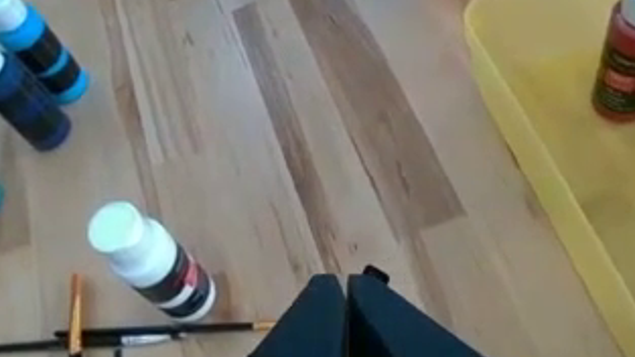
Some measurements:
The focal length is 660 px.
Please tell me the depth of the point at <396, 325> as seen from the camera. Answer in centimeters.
Looks like 8.3 cm.
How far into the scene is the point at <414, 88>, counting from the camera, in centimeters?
It's about 43.3 cm away.
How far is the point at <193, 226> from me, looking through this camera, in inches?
It's roughly 16.4 in from the lens.
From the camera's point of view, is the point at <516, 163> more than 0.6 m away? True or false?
False
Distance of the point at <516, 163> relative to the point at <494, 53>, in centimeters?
Straight line: 7.1 cm.
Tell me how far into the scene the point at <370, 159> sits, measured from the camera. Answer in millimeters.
It's 414 mm away.
